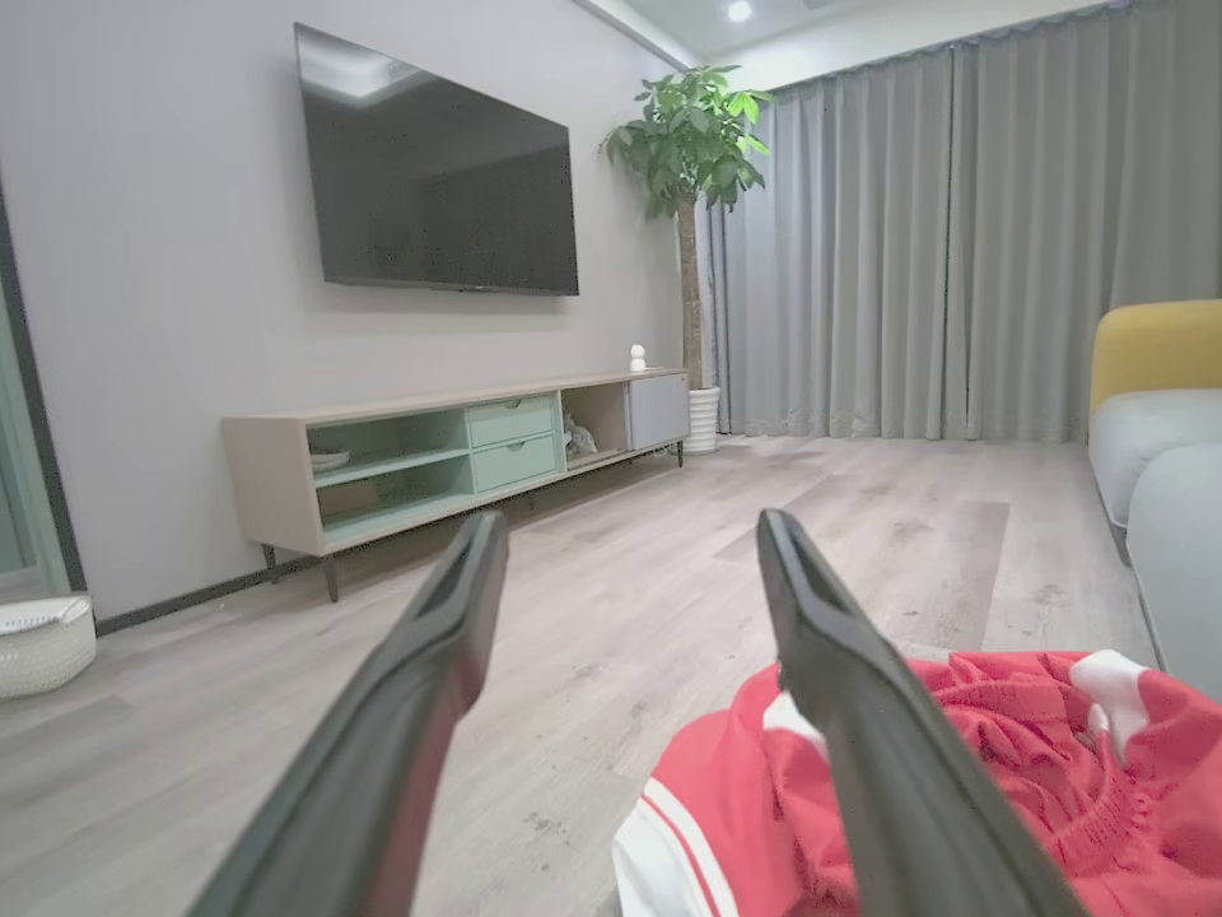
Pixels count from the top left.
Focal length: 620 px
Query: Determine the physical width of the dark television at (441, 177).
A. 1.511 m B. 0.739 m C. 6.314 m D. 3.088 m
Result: B
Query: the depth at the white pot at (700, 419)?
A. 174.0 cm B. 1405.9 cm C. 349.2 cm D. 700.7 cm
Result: C
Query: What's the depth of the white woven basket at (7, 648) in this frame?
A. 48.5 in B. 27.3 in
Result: A
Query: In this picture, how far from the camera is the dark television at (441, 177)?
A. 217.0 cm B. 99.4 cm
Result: A
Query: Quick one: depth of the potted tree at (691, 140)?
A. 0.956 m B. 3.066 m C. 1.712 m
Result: B
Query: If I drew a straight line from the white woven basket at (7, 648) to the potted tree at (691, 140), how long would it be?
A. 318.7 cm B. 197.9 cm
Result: A
